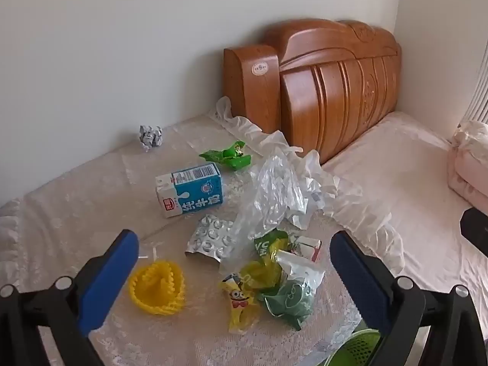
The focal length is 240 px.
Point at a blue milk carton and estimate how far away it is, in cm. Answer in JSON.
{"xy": [190, 189], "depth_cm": 37.4}
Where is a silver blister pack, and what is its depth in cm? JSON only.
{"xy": [211, 239], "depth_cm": 33.4}
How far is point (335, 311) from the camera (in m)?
0.275
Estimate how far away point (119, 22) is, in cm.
39.3
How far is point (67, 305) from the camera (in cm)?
5.3
